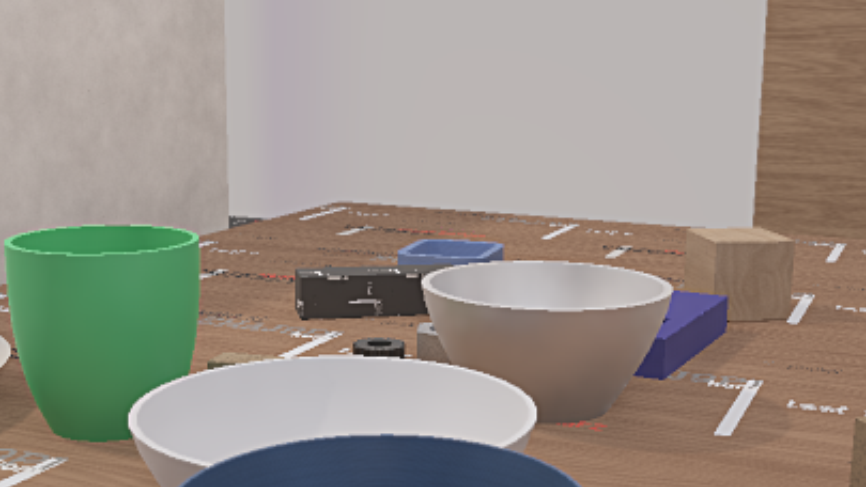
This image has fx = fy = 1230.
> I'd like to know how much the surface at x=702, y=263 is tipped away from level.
90°.
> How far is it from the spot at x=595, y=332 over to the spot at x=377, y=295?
12 inches.
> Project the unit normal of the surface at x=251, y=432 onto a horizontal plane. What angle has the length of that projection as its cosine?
36°.
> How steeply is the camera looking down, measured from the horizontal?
9°.
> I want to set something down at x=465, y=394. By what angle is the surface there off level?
69°.
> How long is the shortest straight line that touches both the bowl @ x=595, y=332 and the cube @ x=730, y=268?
7 inches.
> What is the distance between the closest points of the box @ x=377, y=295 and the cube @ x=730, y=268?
7 inches.
